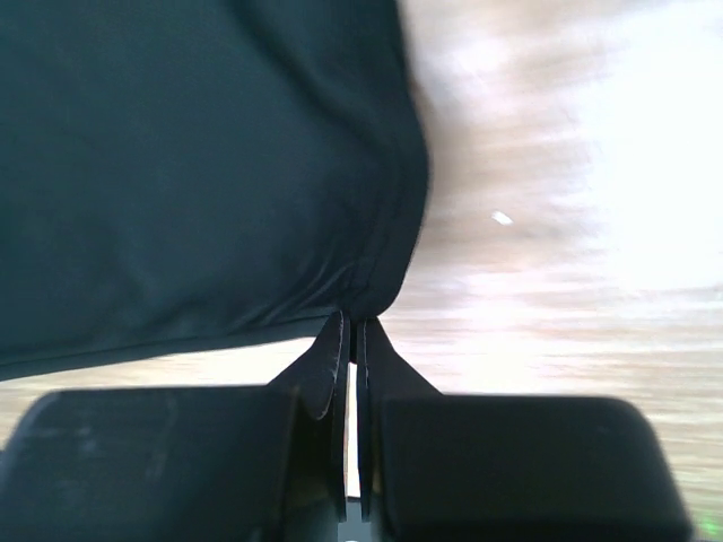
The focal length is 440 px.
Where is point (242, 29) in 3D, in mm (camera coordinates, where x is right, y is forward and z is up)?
(-44, 159, 87)

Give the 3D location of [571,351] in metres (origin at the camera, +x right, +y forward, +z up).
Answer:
(0.085, 0.180, -0.033)

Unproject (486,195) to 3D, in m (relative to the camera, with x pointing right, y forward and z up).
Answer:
(0.046, 0.164, 0.028)

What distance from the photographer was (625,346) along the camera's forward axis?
17.2 cm

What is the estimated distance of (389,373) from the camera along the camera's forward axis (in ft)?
0.302

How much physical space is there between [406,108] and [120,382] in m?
0.237

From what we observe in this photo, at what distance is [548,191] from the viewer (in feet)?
0.515

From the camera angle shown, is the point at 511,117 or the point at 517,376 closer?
the point at 511,117

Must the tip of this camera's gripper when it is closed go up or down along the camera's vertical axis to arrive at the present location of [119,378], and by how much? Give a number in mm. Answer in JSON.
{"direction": "down", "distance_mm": 48}

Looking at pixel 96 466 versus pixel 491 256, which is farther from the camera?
pixel 491 256

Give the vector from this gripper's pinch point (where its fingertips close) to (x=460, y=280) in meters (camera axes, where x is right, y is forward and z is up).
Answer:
(0.042, 0.031, 0.014)

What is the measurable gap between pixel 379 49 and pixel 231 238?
0.099m

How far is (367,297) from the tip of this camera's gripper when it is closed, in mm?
30

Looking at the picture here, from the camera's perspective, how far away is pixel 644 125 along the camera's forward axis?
0.140 m

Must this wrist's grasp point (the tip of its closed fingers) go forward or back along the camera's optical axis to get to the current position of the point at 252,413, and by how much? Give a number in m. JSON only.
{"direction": "back", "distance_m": 0.115}

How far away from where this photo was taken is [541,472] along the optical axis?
3.1 cm

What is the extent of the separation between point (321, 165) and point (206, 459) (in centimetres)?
15.0

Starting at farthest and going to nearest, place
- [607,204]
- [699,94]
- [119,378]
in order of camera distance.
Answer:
[119,378]
[607,204]
[699,94]

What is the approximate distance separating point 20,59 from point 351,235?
0.533 ft

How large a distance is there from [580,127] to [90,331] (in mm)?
254

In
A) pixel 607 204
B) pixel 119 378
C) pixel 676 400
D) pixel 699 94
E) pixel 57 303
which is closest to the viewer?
pixel 699 94

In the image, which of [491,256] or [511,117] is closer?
[511,117]

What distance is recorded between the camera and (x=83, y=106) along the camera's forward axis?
0.191 metres

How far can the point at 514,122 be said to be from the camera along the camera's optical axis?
0.495ft

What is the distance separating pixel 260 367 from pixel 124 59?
0.503ft

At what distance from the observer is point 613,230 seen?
0.511ft

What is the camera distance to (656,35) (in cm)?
13.0
